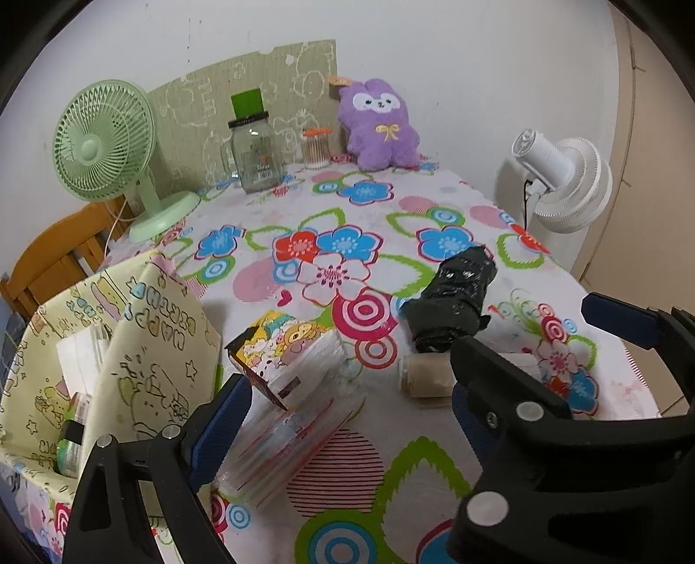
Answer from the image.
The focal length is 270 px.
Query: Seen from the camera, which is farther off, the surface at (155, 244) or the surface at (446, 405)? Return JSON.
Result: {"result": "surface at (155, 244)"}
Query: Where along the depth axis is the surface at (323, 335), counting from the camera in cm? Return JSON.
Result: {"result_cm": 14.4}
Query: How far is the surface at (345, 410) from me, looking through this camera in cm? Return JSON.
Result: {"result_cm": 15.8}
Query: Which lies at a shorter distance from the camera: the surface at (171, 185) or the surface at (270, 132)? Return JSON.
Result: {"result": "surface at (270, 132)"}
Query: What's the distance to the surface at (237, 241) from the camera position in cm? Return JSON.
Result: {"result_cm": 30.9}
